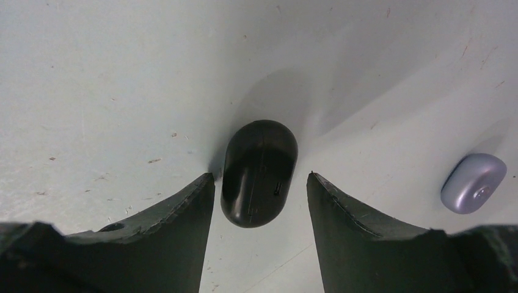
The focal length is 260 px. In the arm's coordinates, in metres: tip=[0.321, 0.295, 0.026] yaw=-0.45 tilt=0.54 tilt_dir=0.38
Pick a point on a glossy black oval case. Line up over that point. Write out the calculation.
Glossy black oval case: pixel (261, 149)
Spot straight below the gripper: (260, 177)
Error right in the image ~ -0.001 m
Error up in the image ~ 0.021 m
Image right, in the arm's axes = (cos(yaw), sin(yaw)) = (cos(-0.45), sin(-0.45)) = (0.900, -0.435)
Image up, in the arm's axes = (-sin(yaw), cos(yaw)) = (0.435, 0.900)
Move = error right * image right + error up * image up = -0.001 * (0.900, -0.435) + 0.021 * (0.435, 0.900) = (0.008, 0.019) m
New position = tip + move = (0.321, 0.295) + (0.008, 0.019) = (0.329, 0.314) m
Distance to move = sqrt(0.008**2 + 0.019**2) = 0.021 m
Lined up already (within 0.02 m)? 0.021 >= 0.02, so no
